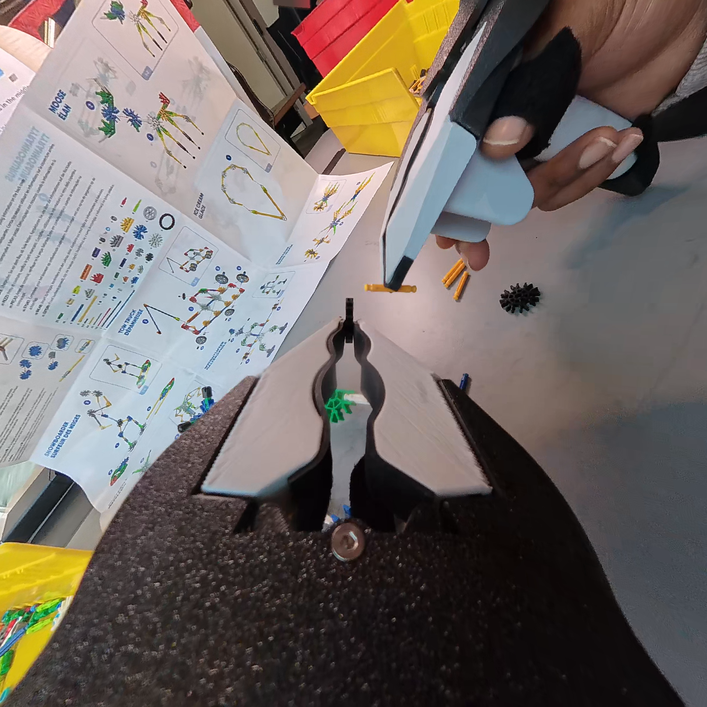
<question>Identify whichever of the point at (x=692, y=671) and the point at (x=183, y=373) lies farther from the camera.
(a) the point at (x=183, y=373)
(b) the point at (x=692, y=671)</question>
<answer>a</answer>
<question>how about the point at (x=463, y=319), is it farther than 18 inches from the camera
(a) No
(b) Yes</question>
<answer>a</answer>
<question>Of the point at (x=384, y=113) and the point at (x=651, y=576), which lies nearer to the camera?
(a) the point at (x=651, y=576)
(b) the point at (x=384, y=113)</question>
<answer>a</answer>
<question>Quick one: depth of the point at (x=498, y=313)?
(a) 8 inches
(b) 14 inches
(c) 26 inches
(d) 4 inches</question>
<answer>a</answer>
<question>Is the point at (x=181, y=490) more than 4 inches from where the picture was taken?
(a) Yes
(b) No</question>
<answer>b</answer>
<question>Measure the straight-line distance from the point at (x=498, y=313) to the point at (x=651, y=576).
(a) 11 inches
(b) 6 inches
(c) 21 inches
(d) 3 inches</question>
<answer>b</answer>
